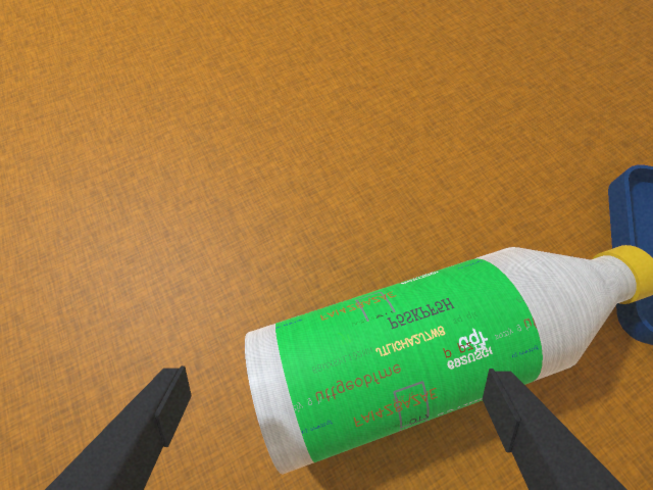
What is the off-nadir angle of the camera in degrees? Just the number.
24
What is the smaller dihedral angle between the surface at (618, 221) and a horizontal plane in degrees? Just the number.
90
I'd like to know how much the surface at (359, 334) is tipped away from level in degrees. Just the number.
18
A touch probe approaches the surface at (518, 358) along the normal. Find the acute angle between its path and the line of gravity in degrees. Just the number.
39
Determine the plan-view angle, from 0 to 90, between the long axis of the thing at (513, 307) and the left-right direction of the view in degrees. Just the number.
18
